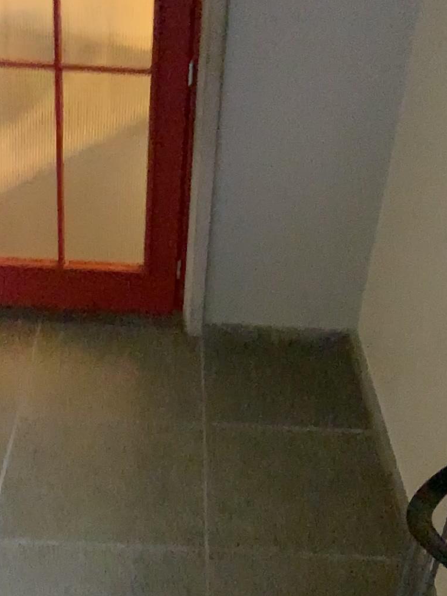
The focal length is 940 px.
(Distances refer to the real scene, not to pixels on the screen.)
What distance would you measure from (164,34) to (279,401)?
4.98ft

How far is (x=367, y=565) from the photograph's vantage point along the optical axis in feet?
10.0

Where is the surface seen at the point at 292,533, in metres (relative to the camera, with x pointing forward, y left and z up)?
(3.15, -0.23, -0.80)

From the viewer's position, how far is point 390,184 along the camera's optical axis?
3.81m

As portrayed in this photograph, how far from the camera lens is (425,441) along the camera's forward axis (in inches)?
124

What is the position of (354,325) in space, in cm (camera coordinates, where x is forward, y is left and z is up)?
(421, -58, -13)

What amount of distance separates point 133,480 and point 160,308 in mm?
1101

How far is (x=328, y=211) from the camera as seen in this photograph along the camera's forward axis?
3925 mm

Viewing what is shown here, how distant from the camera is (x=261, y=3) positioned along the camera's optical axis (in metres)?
3.49

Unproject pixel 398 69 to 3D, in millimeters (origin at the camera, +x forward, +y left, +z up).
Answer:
(3652, -660, 860)

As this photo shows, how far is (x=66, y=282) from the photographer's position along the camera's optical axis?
4.21m

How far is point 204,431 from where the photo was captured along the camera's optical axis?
3604 mm

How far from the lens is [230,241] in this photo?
3.98m

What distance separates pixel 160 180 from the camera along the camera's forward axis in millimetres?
4036
